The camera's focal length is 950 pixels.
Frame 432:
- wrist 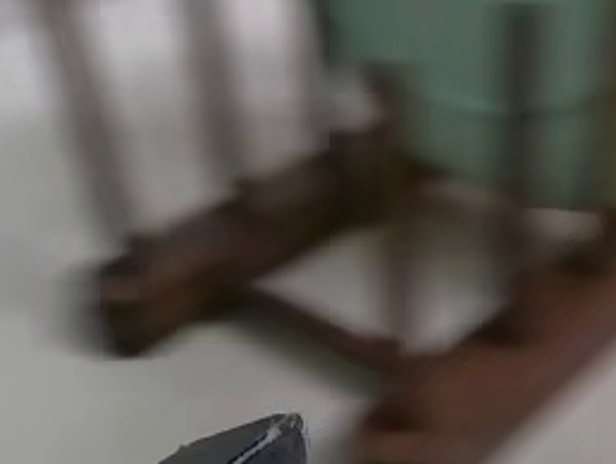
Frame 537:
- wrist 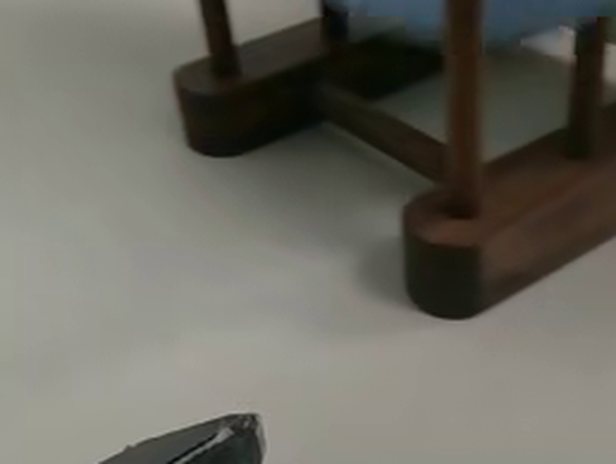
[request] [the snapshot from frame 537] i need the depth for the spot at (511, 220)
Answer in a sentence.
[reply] The spot at (511, 220) appears at a camera distance of 0.209 m.
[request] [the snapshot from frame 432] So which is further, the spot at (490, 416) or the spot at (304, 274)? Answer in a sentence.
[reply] Given the spot at (490, 416) and the spot at (304, 274), the farther one from the lens is the spot at (304, 274).
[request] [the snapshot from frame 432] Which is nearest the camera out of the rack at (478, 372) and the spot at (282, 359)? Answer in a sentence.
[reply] From the camera's viewpoint, the closer of the rack at (478, 372) and the spot at (282, 359) is the rack at (478, 372).
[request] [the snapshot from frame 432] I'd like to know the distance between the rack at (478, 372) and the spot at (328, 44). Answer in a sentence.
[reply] Going straight from the rack at (478, 372) to the spot at (328, 44) covers 0.120 m.
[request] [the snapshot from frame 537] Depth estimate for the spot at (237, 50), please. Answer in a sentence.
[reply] The spot at (237, 50) is at a depth of 0.281 m.
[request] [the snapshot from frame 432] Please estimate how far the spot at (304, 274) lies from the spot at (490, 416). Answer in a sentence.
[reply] As the crow flies, the spot at (304, 274) to the spot at (490, 416) is 0.089 m.
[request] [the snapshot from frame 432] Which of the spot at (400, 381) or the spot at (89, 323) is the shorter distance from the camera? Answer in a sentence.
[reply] Between the spot at (400, 381) and the spot at (89, 323), the one that comes first in depth is the spot at (400, 381).
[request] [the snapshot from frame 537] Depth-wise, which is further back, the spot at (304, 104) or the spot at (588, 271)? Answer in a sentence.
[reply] Of the spot at (304, 104) and the spot at (588, 271), the more distant from the viewpoint is the spot at (304, 104).
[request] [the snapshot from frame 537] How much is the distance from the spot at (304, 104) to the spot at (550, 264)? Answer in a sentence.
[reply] The straight-line distance between the spot at (304, 104) and the spot at (550, 264) is 0.098 m.
